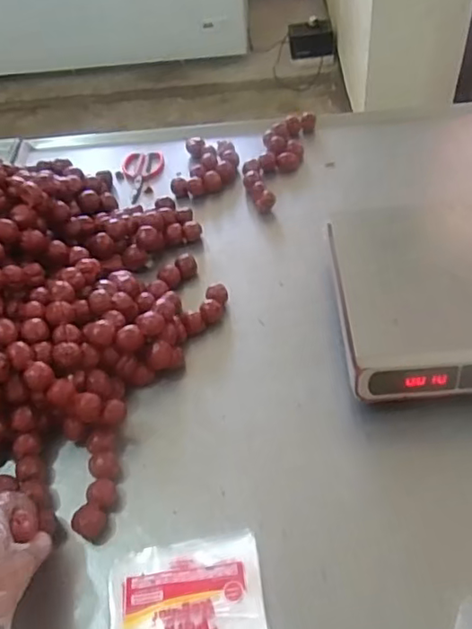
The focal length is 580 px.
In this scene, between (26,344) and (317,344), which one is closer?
(26,344)

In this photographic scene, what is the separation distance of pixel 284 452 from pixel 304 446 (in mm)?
27

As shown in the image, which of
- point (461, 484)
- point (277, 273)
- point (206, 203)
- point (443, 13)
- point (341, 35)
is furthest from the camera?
point (341, 35)

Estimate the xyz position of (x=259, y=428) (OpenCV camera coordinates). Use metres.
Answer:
(0.030, 0.147, 0.749)

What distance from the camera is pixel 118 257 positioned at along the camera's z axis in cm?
92.3

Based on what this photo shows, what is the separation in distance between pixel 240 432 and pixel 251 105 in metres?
2.039

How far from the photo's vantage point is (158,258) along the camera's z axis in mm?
970

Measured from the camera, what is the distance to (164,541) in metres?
0.647

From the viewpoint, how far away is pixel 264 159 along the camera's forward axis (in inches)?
41.47

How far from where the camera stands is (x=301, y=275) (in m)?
0.895

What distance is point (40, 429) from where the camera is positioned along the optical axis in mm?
732

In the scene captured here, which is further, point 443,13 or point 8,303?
point 443,13

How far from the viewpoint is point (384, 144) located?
3.676 ft

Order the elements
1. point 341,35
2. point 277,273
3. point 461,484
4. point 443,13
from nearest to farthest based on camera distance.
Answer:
point 461,484, point 277,273, point 443,13, point 341,35

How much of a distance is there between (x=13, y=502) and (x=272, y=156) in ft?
2.382

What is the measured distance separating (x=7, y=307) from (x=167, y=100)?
208.0 centimetres

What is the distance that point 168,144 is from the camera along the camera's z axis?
1.174 metres

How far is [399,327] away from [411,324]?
0.046ft

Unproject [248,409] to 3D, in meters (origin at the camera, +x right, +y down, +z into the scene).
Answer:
(0.015, 0.126, 0.769)

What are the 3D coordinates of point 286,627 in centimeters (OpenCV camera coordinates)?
(5.1, 32.1, 59.6)

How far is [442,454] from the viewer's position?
0.697 metres

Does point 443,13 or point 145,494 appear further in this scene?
point 443,13

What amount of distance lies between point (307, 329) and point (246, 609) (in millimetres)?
382
